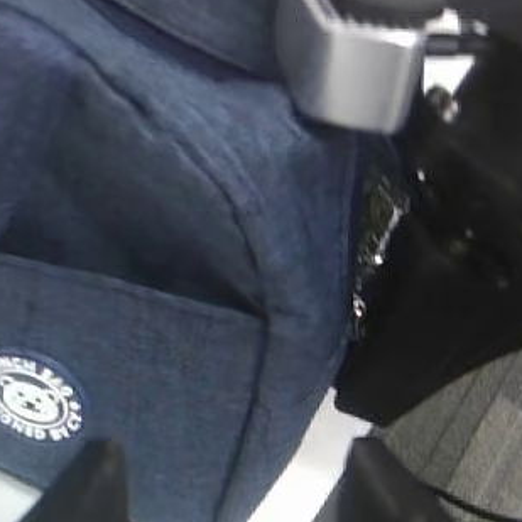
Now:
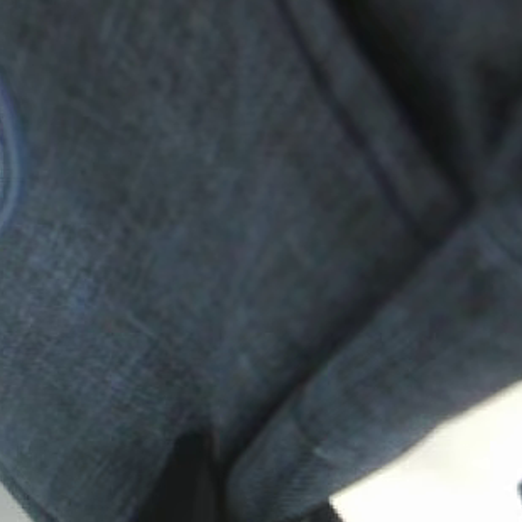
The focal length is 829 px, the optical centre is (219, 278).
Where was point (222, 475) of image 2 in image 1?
on the gripper
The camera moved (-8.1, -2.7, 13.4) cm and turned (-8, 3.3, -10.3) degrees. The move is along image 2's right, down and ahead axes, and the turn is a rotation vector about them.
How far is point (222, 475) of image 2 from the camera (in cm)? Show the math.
In image 1: it moves with the camera, so can't triangulate
Estimated depth ≈ 10.6 cm
